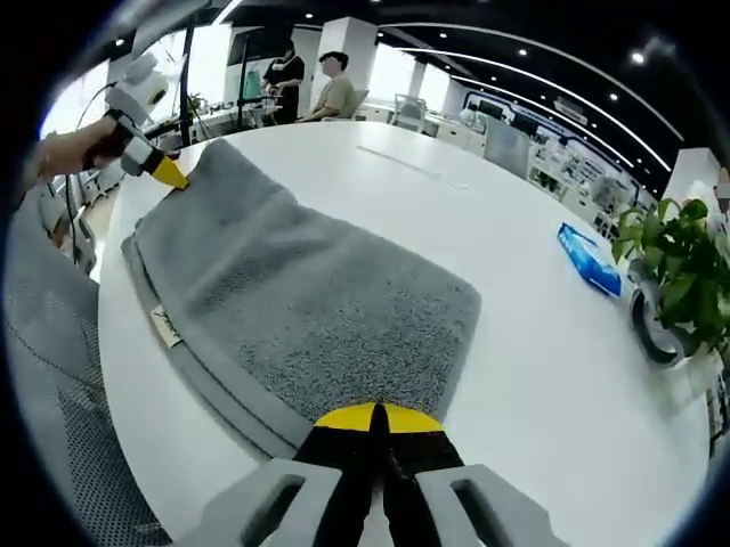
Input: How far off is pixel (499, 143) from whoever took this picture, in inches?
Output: 48.5 inches.
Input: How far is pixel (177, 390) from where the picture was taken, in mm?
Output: 99 millimetres.
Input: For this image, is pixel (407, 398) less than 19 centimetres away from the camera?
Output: Yep.
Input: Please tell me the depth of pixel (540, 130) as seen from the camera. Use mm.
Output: 3505 millimetres.
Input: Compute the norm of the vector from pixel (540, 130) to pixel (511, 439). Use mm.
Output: 6192 millimetres.
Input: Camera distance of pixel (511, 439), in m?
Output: 0.113 metres.
